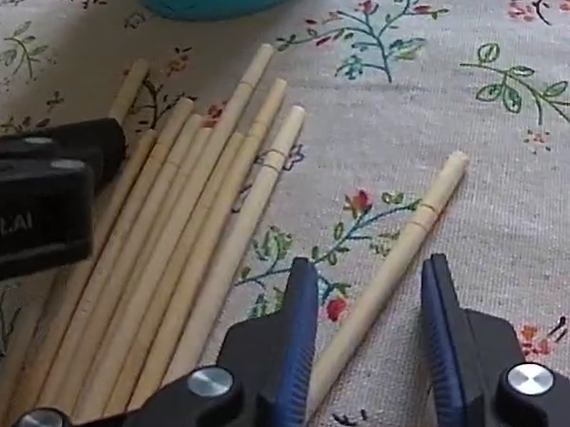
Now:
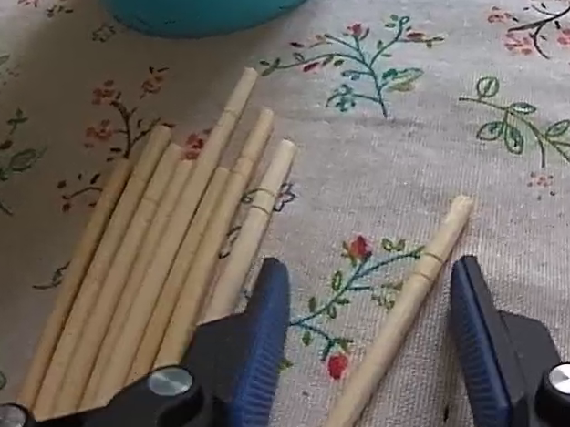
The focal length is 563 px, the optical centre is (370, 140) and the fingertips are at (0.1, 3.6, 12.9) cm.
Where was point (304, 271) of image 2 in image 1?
[308, 222]
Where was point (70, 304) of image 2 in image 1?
[96, 259]
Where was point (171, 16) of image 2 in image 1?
[192, 1]
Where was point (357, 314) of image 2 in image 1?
[355, 261]
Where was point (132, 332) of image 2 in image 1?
[148, 283]
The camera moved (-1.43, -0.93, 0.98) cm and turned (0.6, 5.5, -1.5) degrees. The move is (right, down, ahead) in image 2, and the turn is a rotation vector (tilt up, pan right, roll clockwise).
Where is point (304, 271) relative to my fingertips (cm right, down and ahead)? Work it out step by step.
Match in image 1: (308, 222)
Lens distortion: small
Corrected for the turn = (308, 222) rotated by (-0.6, -5.5, 1.5) degrees = (250, 227)
Shift in x = 250 - 304 = -54 px
Pixels from centre = 250 - 370 = -120 px
Depth = (focal length · move right - pixels from centre · move ahead) / shift = (563 · (-1.43) - (-120) · 0.98) / (-54) = (-805.09 - (-117.6)) / (-54) = -687.49 / (-54) = 12.7 cm
Right of the camera = (x - centre x) · depth / focal length = (304 - 370) · 12.7 / 563 = -1.5 cm
Down from the camera = (y - centre y) · depth / focal length = (271 - 140) · 12.7 / 563 = 3.0 cm
From the fingertips = (right, down, depth) - fingertips = (-1.5, 3.0, 12.7) - (0.1, 3.6, 12.9) = (-1.6, -0.6, -0.2) cm
Between the fingers? yes
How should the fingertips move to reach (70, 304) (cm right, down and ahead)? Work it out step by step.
Match in image 1: (96, 259)
Lens distortion: too large to triangulate
Estimated depth ≈ 12.4 cm
Right of the camera ≈ -7.6 cm
Down from the camera ≈ 4.2 cm
From the fingertips = (right, down, depth) - fingertips = (-7.6, 4.2, 12.4) - (0.1, 3.6, 12.9) = (-7.7, 0.6, -0.5) cm
Between the fingers? no
